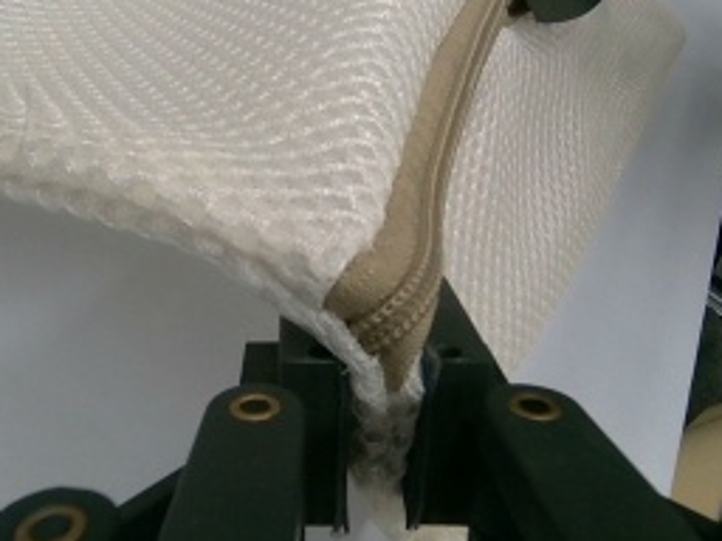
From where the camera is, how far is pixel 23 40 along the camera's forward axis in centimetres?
10.0

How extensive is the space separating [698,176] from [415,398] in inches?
8.01

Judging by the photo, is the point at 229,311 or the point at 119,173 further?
the point at 229,311

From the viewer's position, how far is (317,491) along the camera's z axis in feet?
0.255

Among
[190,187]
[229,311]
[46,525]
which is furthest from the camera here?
[229,311]

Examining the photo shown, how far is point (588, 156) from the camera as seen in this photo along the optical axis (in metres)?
0.197

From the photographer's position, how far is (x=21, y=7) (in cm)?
11.0

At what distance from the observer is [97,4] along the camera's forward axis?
12.0cm

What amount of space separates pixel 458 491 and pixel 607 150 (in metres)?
0.164

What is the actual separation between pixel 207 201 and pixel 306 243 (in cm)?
1.3

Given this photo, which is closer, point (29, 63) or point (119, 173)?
point (119, 173)

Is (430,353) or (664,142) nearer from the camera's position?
(430,353)

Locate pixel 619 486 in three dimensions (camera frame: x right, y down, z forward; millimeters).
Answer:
(23, 19, 57)

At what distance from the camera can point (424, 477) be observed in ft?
0.250

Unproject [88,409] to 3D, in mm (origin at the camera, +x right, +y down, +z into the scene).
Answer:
(-52, 27, 112)

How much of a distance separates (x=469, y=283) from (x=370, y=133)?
5.8 cm

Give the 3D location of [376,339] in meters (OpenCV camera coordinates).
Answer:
(0.002, 0.008, 0.076)

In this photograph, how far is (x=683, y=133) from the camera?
0.251 m

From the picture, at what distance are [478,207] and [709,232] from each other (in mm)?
119

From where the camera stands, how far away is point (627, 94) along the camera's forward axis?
0.232 m

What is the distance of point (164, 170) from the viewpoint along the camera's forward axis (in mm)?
74

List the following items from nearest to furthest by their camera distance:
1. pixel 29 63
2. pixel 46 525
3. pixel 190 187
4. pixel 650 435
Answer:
pixel 46 525 < pixel 190 187 < pixel 29 63 < pixel 650 435

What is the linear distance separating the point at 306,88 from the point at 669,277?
154 mm
